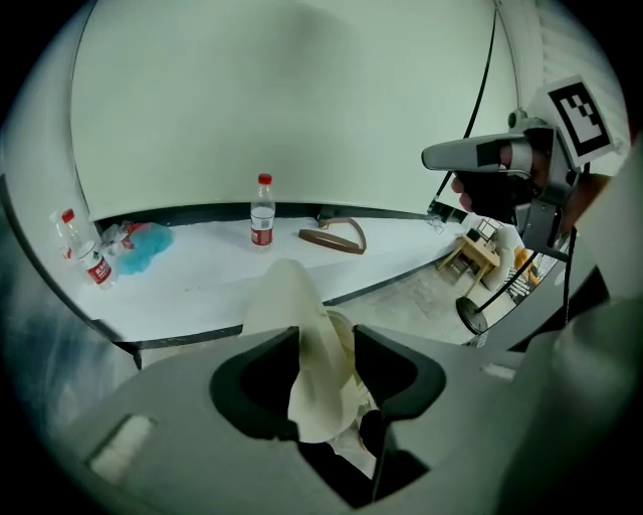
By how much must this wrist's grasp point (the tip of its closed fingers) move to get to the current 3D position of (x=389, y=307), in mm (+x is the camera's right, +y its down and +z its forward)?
(425, 285, 792)

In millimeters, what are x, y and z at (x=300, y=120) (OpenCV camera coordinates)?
(-58, -371, 334)

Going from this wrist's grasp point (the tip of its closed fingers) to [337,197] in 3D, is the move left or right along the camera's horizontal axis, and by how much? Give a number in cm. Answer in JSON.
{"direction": "right", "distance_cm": 5.1}

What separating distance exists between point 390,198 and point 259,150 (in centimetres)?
62.4

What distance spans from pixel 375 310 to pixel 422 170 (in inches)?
33.03

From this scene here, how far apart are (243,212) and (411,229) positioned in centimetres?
98.8

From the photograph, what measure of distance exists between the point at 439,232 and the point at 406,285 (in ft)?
1.72

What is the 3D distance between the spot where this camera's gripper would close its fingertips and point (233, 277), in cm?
34.7

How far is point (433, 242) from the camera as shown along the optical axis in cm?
90.0

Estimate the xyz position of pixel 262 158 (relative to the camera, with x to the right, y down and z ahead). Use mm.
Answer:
(-167, -271, 368)

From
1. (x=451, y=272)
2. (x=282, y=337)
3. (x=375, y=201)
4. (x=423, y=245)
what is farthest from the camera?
(x=451, y=272)

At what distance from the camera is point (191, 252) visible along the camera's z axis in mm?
369

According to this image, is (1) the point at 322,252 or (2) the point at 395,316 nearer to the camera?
(1) the point at 322,252

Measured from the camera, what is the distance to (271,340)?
84 millimetres

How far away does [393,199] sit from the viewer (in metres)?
0.72

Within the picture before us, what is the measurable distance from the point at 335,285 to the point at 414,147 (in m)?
0.71

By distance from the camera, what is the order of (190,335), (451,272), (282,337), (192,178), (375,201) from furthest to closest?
1. (451,272)
2. (375,201)
3. (190,335)
4. (192,178)
5. (282,337)

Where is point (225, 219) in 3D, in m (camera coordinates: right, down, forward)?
(-0.369, -0.134, 0.516)

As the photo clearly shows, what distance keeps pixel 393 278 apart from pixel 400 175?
0.67m

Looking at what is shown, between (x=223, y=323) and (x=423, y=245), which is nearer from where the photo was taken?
(x=223, y=323)

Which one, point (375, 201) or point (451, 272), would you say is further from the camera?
point (451, 272)

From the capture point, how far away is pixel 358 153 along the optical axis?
0.47 metres

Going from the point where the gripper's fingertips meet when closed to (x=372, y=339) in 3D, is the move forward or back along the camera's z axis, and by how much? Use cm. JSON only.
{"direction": "back", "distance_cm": 2.5}

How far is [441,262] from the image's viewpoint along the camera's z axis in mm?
1449

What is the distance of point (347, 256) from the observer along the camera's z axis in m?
0.54

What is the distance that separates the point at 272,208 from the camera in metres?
0.38

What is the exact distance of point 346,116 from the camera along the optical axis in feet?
1.20
